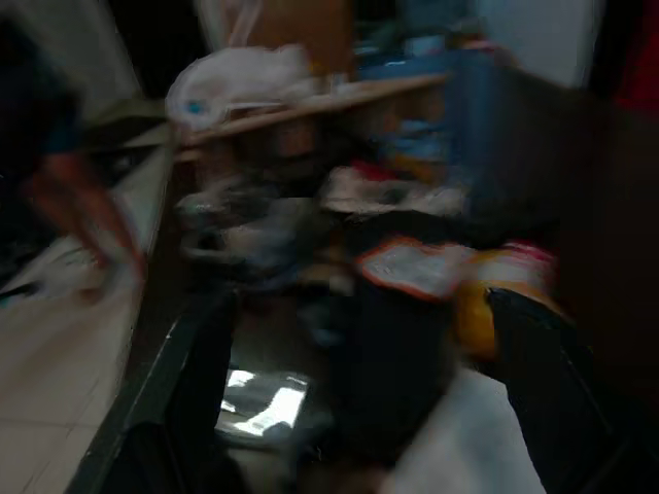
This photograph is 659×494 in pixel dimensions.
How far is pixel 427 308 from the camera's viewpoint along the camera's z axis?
27.5 cm

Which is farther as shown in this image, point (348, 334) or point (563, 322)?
point (348, 334)

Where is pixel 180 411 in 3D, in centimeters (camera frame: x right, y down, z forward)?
(-2.5, 2.9, 7.0)

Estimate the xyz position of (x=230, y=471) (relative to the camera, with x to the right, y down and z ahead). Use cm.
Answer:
(-5.7, 13.3, 23.8)

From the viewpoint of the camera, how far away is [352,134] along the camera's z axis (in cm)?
46.5

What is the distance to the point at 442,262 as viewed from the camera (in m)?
0.285

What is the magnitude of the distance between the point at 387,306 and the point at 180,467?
0.223 m

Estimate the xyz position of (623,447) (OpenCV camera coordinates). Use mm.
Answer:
(43, 30, 61)

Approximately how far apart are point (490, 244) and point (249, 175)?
0.228 m

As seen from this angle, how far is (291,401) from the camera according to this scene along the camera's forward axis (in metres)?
0.274

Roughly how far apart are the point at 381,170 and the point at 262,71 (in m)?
0.336

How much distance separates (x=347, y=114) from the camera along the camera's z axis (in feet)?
1.460

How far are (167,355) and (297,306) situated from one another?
0.922 ft

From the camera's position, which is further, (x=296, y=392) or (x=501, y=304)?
(x=296, y=392)

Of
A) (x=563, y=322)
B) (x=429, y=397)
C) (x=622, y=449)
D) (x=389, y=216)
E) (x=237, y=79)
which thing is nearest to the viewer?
(x=622, y=449)

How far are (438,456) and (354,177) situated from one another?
0.958ft

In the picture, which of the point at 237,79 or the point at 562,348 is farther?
the point at 237,79

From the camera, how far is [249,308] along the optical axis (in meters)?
0.364

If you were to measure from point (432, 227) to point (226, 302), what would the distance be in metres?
0.273

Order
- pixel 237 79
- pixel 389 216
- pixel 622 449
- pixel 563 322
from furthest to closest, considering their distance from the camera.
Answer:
pixel 237 79
pixel 389 216
pixel 563 322
pixel 622 449

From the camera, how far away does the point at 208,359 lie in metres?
0.085

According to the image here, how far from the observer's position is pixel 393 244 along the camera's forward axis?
33.4cm

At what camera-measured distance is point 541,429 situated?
8.1 centimetres
